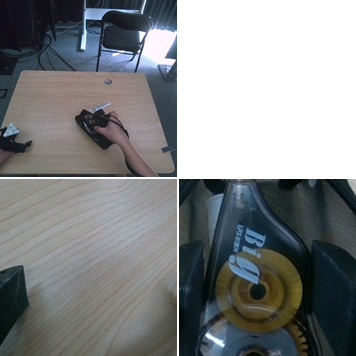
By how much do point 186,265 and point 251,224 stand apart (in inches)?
1.06

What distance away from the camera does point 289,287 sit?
9.5 cm

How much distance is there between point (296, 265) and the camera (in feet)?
0.318

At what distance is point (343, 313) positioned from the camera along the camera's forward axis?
0.080m

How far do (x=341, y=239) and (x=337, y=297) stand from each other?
0.099 meters

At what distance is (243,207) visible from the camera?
95mm

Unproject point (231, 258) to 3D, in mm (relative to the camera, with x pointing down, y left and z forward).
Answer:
(-3, 12, 94)

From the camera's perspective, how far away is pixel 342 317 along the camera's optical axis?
0.264 ft

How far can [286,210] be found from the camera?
0.594 feet

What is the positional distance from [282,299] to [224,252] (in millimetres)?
25

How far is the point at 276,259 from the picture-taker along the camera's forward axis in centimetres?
9.6

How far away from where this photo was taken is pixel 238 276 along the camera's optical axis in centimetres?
9.4

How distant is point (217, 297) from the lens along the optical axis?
9.4 cm

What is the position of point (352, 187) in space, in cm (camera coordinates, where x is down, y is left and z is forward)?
(-5.3, -5.5, 18.8)

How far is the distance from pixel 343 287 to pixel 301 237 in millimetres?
102

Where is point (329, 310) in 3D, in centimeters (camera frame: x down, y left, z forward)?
(1.3, -1.9, 8.8)
